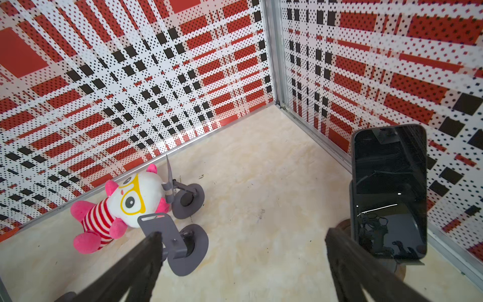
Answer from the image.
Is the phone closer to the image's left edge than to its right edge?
no
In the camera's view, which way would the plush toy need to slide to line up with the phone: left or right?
right
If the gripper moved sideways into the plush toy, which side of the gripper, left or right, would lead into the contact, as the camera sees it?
left
